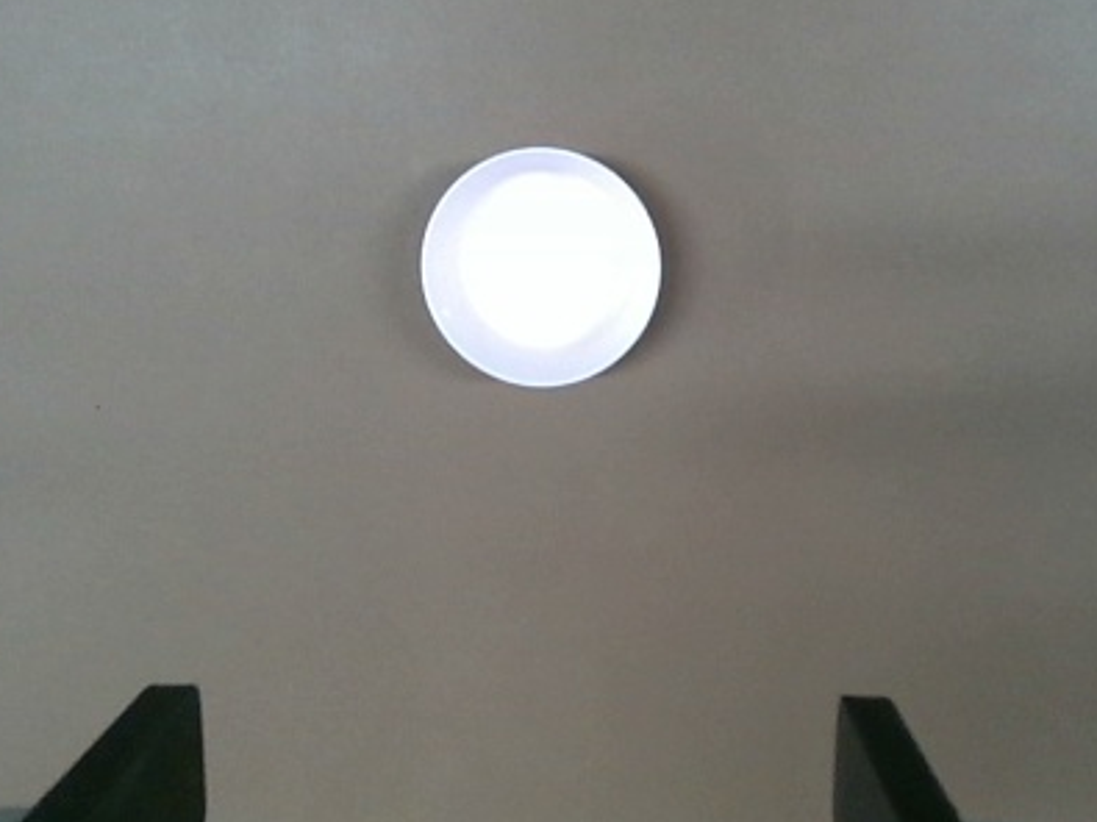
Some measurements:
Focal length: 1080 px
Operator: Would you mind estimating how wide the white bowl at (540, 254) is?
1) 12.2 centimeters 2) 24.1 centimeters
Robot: 1
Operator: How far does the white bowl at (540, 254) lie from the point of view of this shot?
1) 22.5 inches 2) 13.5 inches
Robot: 1
